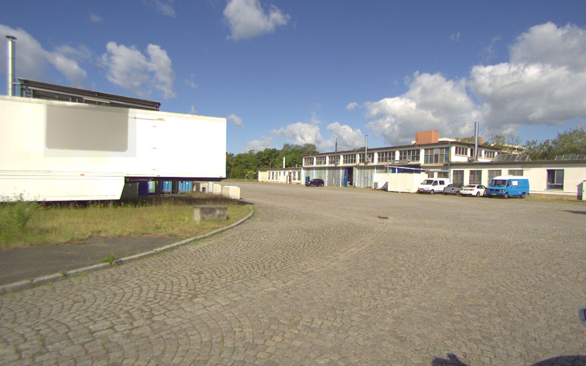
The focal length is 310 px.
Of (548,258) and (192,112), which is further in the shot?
(192,112)

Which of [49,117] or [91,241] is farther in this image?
[49,117]

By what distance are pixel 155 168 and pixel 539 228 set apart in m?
13.8

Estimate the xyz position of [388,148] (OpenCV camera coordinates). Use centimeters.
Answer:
(1713, -586, 5597)

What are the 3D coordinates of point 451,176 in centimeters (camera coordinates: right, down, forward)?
(2315, -83, 4578)

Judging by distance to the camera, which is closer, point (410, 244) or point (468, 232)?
point (410, 244)

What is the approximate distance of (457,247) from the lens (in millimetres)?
7323

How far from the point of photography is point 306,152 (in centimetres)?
7814

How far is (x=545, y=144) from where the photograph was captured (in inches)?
3064

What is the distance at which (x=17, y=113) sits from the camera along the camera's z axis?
10.0 m

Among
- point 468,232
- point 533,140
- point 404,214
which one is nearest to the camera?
point 468,232

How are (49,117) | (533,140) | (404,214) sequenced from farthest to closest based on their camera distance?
(533,140), (404,214), (49,117)

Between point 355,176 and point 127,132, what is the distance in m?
55.2

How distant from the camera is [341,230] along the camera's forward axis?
951 cm

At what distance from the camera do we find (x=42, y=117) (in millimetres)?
10353

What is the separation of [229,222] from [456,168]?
43.6 m

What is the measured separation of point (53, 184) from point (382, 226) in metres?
11.3

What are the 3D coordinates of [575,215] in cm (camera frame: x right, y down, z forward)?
(1503, 165, 1674)

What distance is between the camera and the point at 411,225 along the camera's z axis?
36.1 ft

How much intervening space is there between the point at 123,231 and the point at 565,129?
96.6 m

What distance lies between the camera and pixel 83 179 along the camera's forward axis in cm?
1096

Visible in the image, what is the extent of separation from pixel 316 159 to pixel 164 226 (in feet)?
223

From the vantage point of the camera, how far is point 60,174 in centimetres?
1059
